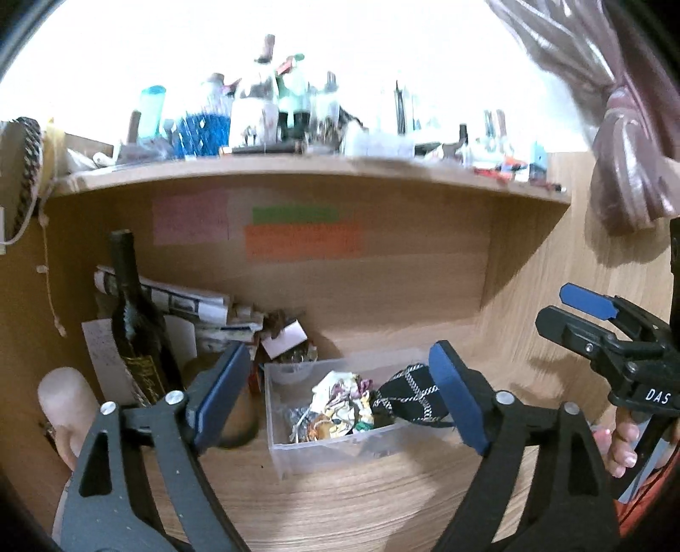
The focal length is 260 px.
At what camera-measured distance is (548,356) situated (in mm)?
360

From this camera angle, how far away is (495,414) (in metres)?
0.06

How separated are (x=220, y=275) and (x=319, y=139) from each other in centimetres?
29.4

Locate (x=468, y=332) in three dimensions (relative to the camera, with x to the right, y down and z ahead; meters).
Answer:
(0.322, 0.144, 0.588)

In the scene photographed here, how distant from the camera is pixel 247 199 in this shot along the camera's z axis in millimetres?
399

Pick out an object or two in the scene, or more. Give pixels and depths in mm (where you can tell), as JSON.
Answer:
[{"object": "clear plastic box", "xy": [281, 428]}, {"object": "dark wine bottle", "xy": [135, 327], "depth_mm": 208}, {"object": "crumpled floral cloth", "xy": [340, 404], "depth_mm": 276}, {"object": "cluttered shelf", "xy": [297, 165], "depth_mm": 207}]

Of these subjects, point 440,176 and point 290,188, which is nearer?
point 440,176

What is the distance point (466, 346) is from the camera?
0.55m

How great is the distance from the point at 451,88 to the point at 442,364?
0.58m

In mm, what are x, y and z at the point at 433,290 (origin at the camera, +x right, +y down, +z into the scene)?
(200, 33, 532)

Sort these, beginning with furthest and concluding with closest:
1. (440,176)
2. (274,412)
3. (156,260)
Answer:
(156,260) → (274,412) → (440,176)

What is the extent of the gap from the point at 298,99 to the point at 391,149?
0.637 ft

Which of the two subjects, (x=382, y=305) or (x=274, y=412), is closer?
(x=274, y=412)

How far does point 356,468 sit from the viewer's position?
264 mm

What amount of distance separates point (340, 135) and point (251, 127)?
3.70 inches

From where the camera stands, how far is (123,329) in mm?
200

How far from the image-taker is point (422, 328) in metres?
0.55

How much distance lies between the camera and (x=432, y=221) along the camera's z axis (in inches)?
19.18
